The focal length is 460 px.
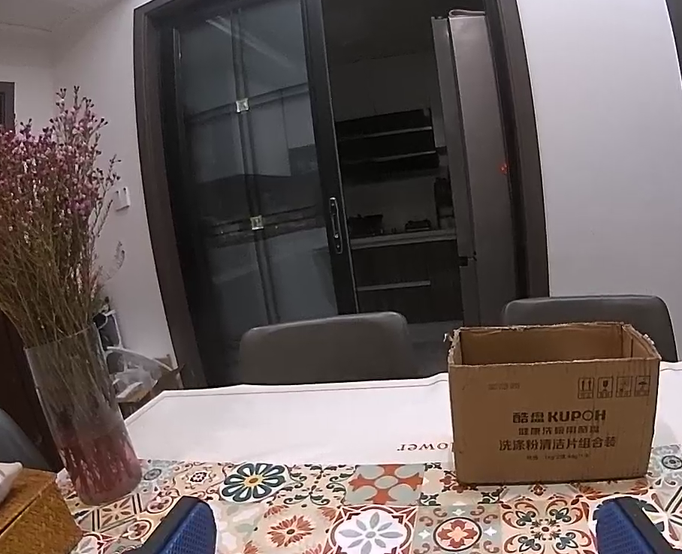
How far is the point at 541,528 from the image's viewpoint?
38.0 cm

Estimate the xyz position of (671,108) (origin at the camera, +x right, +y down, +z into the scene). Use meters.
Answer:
(1.136, -0.685, 1.280)

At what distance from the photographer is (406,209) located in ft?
12.680

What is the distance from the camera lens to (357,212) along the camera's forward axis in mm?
3992

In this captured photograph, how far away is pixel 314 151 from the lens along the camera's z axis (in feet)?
5.824

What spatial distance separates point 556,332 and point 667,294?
1237 millimetres

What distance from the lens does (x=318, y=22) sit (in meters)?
1.673

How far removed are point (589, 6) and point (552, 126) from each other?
0.528 metres

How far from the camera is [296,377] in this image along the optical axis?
3.065 feet

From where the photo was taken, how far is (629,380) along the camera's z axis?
0.401 metres

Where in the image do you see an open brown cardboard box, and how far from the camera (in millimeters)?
(554, 411), 432 millimeters

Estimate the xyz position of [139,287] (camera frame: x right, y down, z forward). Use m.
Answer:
(-0.916, 0.011, 1.964)

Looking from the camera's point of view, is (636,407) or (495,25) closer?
(636,407)

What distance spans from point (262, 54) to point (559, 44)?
1138 millimetres

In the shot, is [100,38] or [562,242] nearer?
[562,242]

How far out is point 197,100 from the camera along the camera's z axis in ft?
6.149

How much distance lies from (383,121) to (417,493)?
11.452ft

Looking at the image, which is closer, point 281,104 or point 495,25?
point 495,25
